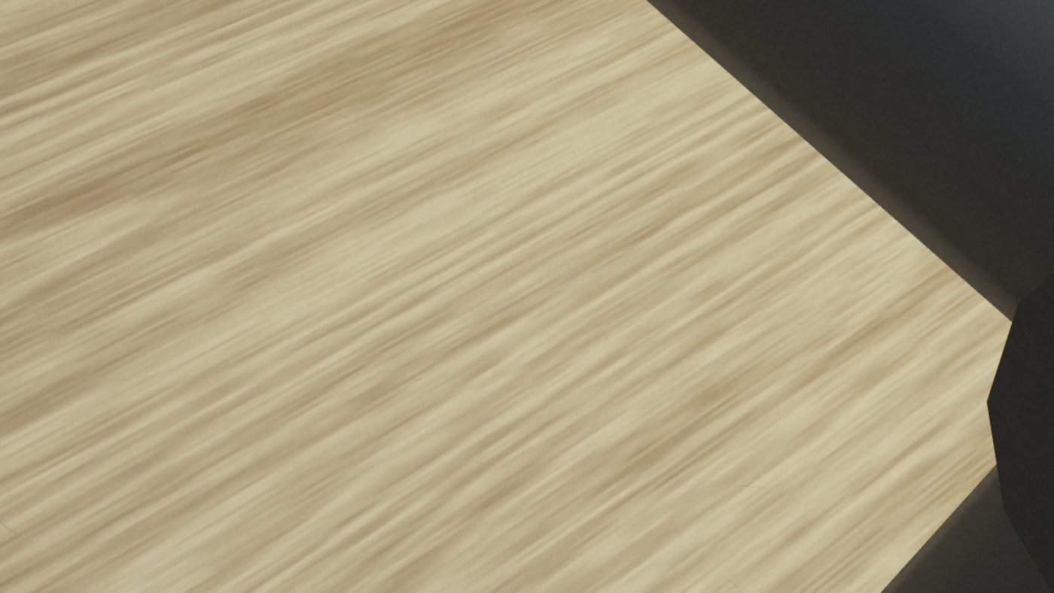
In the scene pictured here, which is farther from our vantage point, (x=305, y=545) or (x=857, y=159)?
(x=305, y=545)

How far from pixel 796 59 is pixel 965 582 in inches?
3.39

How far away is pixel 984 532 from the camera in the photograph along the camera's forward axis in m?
0.377

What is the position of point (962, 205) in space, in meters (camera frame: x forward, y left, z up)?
(0.364, -0.065, 0.014)

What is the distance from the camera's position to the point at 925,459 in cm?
81.3

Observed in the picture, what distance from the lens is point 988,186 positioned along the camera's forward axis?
1.173 ft

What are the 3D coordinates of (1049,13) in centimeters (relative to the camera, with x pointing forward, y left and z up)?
(35.7, -7.6, 4.1)

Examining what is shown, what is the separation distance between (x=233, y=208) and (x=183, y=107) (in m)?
0.048

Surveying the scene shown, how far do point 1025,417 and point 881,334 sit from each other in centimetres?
52.1

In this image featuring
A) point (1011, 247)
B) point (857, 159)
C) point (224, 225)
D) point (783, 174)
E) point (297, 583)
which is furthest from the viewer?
point (783, 174)

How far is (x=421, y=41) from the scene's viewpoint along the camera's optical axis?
0.887m

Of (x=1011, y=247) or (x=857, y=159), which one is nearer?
(x=1011, y=247)

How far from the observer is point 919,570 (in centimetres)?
39.5

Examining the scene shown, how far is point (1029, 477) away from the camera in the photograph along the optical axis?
13.26 inches

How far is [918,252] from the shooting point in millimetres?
889

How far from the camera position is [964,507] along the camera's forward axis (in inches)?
15.45

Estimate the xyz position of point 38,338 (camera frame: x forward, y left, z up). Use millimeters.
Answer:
(732, 146, -13)

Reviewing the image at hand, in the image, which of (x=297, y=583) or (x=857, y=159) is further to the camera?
(x=297, y=583)

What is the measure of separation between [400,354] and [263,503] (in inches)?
3.22

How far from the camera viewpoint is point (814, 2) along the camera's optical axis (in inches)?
15.08

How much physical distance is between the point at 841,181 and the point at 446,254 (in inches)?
6.80

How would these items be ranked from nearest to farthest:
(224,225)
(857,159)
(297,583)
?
(857,159), (297,583), (224,225)
